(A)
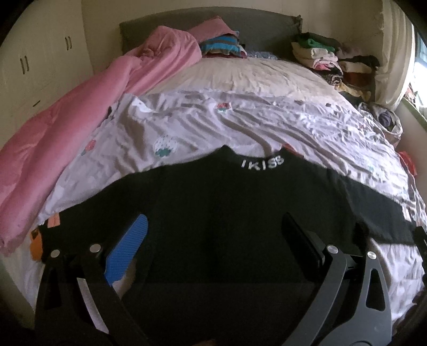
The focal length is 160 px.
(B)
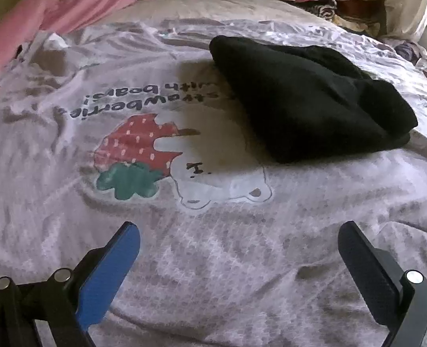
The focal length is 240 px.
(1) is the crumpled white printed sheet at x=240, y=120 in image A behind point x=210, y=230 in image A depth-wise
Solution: yes
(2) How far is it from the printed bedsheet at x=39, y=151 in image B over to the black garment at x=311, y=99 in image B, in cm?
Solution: 27.0
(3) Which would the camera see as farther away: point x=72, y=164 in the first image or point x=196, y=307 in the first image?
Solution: point x=72, y=164 in the first image
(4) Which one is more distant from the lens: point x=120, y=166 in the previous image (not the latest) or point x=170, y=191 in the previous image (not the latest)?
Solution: point x=120, y=166 in the previous image (not the latest)
